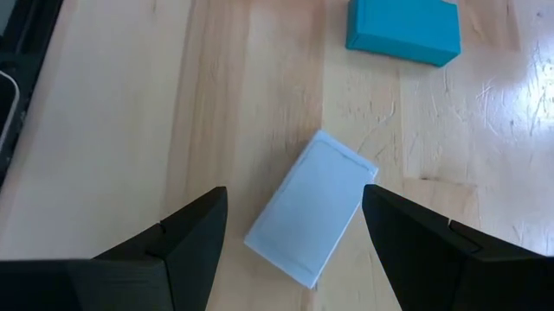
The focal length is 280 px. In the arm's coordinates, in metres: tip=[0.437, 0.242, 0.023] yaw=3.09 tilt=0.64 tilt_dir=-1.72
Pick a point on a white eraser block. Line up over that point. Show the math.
White eraser block: at (299, 227)
Where the gripper would land: (298, 205)
Error right in the image ~ 0.000 m
Error up in the image ~ -0.009 m
Image right, in the arm's axes = (cos(yaw), sin(yaw)) = (cos(3.09), sin(3.09)) = (-0.999, 0.052)
Image up, in the arm's axes = (-sin(yaw), cos(yaw)) = (-0.052, -0.999)
Move = error right * image right + error up * image up = 0.000 * (-0.999, 0.052) + (-0.009) * (-0.052, -0.999) = (0.000, 0.009) m
Target = tip + move = (0.437, 0.242) + (0.000, 0.009) = (0.437, 0.251) m
Distance to move = sqrt(0.000**2 + 0.009**2) = 0.009 m
Lined up before moving (within 0.02 m)? 0.009 < 0.02, so yes
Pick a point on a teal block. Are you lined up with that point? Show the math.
Teal block: at (407, 29)
Where the gripper would land: (298, 205)
Error right in the image ~ 0.062 m
Error up in the image ~ 0.096 m
Image right, in the arm's axes = (cos(yaw), sin(yaw)) = (cos(3.09), sin(3.09)) = (-0.999, 0.052)
Image up, in the arm's axes = (-sin(yaw), cos(yaw)) = (-0.052, -0.999)
Move = error right * image right + error up * image up = 0.062 * (-0.999, 0.052) + 0.096 * (-0.052, -0.999) = (-0.067, -0.093) m
Target = tip + move = (0.437, 0.242) + (-0.067, -0.093) = (0.370, 0.149) m
Distance to move = sqrt((-0.067)**2 + (-0.093)**2) = 0.115 m
Lined up (within 0.02 m)? 0.115 >= 0.02, so no
